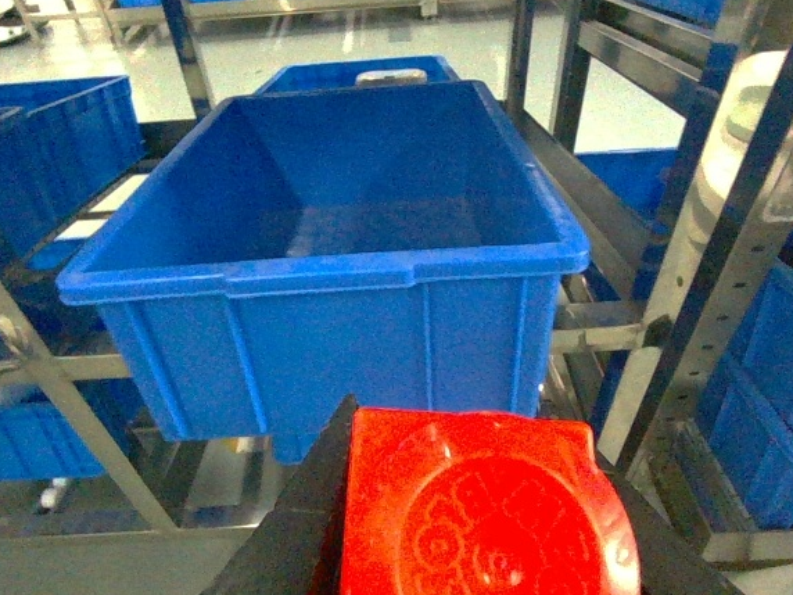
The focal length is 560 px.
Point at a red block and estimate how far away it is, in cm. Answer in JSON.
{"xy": [476, 509], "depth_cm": 6.4}
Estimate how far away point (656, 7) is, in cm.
101.1
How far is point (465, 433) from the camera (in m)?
0.071
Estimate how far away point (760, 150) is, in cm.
49.3
